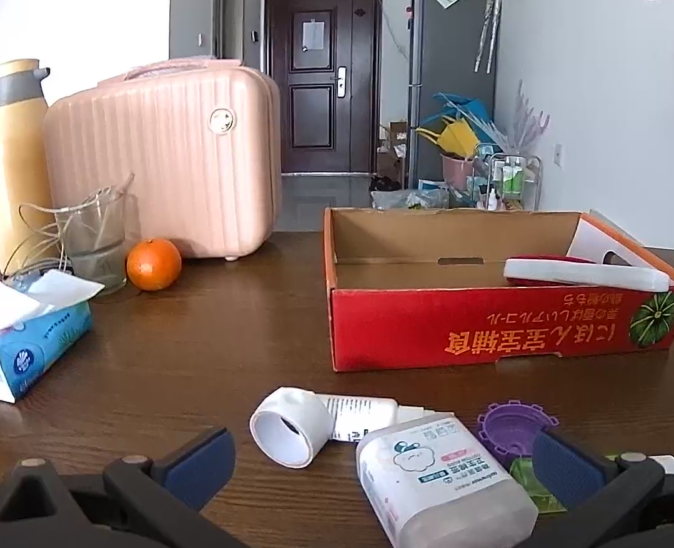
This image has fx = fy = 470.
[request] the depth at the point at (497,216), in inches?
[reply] 21.4 inches
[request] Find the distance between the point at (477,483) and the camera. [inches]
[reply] 7.7 inches
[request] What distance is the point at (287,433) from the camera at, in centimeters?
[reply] 26.5 centimeters
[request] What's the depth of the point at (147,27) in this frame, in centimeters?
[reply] 235.4 centimeters
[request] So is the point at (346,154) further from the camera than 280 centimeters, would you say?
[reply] Yes
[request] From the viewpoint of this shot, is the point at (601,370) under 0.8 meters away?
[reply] Yes
